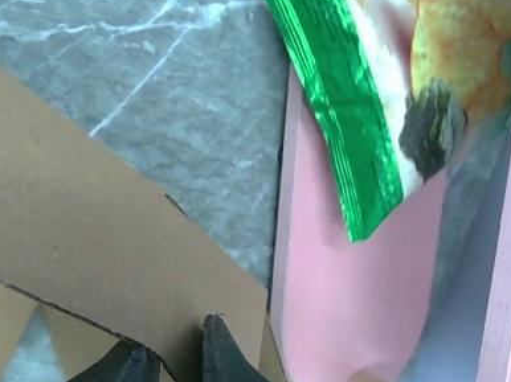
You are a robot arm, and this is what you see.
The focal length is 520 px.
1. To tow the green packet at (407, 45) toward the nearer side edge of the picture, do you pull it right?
yes
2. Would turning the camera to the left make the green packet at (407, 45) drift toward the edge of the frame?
yes
